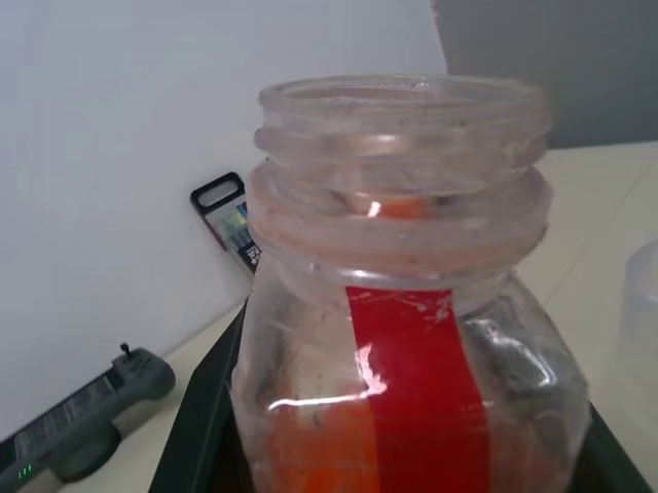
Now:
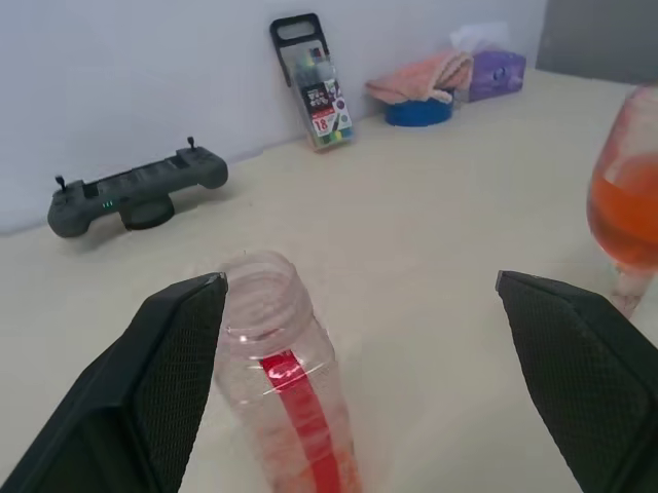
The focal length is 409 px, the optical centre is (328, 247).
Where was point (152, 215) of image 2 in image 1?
[91, 457]
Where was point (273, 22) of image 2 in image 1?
[193, 192]
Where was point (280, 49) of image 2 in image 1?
[206, 217]
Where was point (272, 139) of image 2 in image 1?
[223, 306]
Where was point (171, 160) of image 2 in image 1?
[106, 376]
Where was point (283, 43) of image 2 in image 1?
[208, 209]
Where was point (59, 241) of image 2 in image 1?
out of view
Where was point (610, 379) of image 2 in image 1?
on the gripper
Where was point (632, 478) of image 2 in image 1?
on the gripper
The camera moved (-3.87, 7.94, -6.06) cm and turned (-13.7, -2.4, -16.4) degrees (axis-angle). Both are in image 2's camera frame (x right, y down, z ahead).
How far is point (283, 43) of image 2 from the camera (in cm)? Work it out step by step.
Same point in image 1: (208, 209)
Lens distortion: small
With the camera's turn undone = (208, 209) rotated by (13.7, 2.4, 16.4) degrees = (250, 76)
Parallax in x = 250 − 283 = -33 px
Pixels from centre = 250 − 328 = -78 px
Depth = (focal length × move right − pixels from centre × move ahead) ÷ parallax = (409 × (-3.87) − (-78) × (-6.06)) ÷ (-33) = (-1582.83 − 472.68) ÷ (-33) = -2055.51 ÷ (-33) = 62.3 cm
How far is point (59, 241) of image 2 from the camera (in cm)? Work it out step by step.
Same point in image 1: out of view, so can't triangulate
Estimated depth ≈ 51.7 cm
